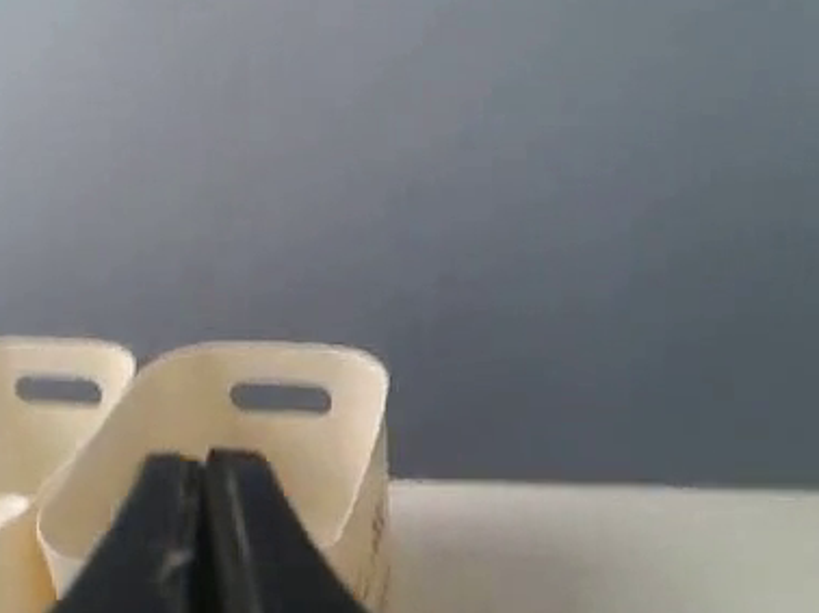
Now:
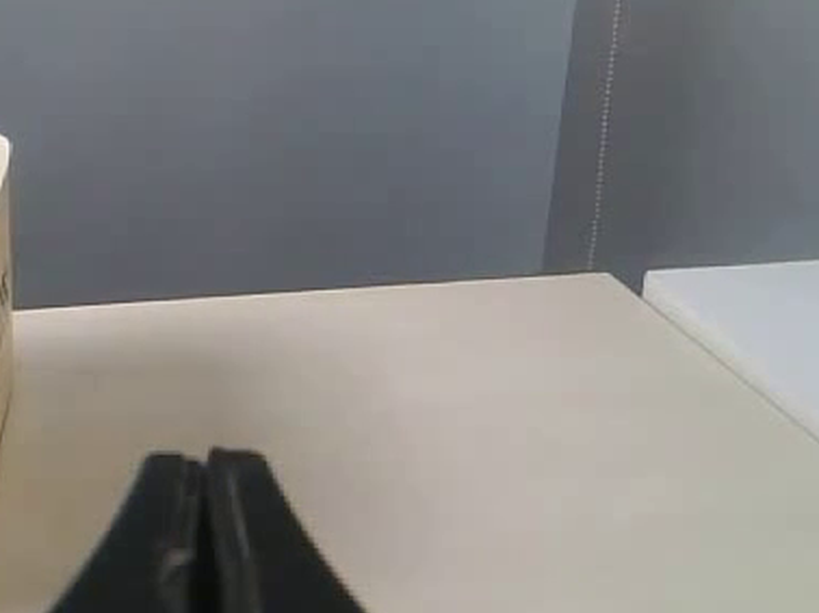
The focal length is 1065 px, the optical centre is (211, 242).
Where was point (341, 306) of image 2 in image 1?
[702, 513]
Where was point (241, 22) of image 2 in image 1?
[626, 198]
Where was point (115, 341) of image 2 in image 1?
[482, 526]
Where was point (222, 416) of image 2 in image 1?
out of view
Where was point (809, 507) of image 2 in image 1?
out of view
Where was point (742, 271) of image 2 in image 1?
out of view
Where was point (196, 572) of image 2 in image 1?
on the gripper
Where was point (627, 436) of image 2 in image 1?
out of view
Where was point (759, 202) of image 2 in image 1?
out of view
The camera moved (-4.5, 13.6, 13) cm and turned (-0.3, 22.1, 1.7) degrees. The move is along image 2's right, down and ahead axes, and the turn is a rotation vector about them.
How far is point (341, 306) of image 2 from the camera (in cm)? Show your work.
Same point in image 1: (702, 513)
Lens distortion: small
With the camera's turn undone = (702, 513) rotated by (0.3, -22.1, -1.7) degrees = (267, 475)
Shift in y = 475 - 306 = 169 px
Pixels from centre = 475 - 242 = 233 px
Depth = (focal length * move down - pixels from centre * move ahead) / shift = (1065 * 13.6 - 233 * 13) / 169 = (14484 - 3029) / 169 = 11455 / 169 = 67.8 cm
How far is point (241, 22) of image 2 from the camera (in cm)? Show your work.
Same point in image 1: (626, 198)
Lens distortion: small
With the camera's turn undone = (626, 198) rotated by (0.3, -22.1, -1.7) degrees = (195, 190)
Shift in y = 190 - 22 = 168 px
Pixels from centre = 190 - 242 = -52 px
Depth = (focal length * move down - pixels from centre * move ahead) / shift = (1065 * 13.6 - (-52) * 13) / 168 = (14484 - (-676)) / 168 = 15160 / 168 = 90.2 cm
